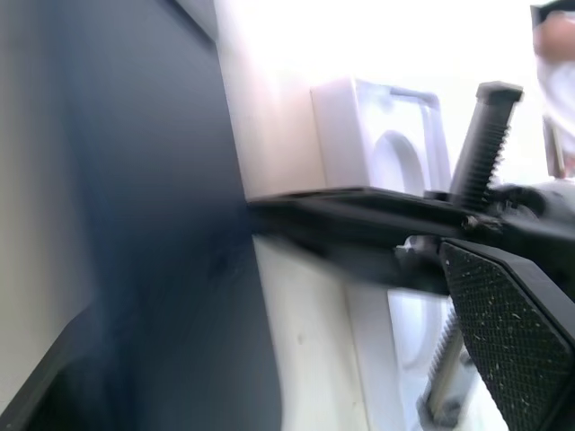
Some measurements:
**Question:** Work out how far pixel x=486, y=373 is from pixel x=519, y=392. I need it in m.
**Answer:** 0.011m

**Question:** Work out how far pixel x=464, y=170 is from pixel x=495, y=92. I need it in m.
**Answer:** 0.030m

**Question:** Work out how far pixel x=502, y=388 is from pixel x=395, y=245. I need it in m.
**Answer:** 0.049m

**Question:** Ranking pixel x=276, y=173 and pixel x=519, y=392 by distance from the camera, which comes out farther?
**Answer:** The more distant is pixel x=276, y=173.

